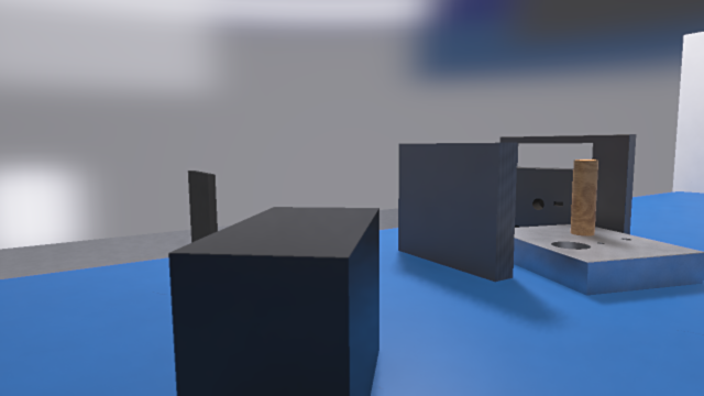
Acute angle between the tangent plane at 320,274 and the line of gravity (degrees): 0
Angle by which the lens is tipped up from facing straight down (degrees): 83
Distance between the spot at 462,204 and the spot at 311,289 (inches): 11
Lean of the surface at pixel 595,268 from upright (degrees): 0
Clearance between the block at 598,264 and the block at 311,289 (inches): 7
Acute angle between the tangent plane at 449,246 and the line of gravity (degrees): 0
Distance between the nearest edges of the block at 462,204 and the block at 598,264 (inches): 1
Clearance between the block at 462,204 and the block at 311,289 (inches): 6
